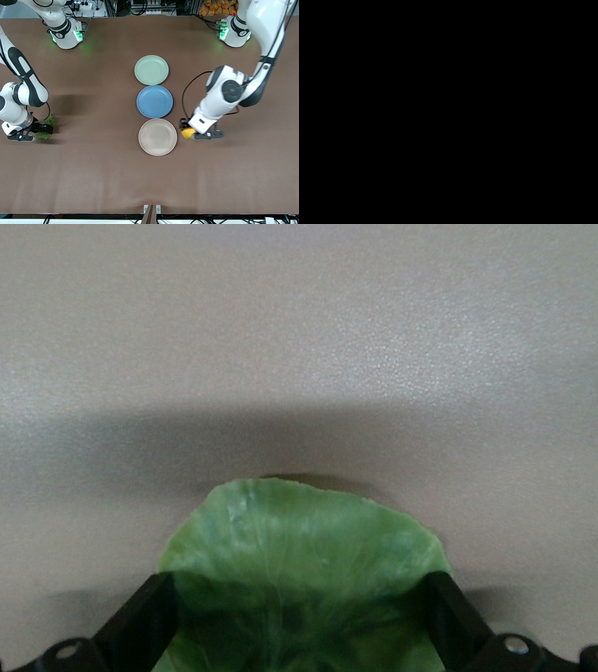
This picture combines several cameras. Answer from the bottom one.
<question>Do you know how far the fingertips are from the lettuce at [300, 584]? Spell it out.</question>
<answer>Four centimetres.</answer>
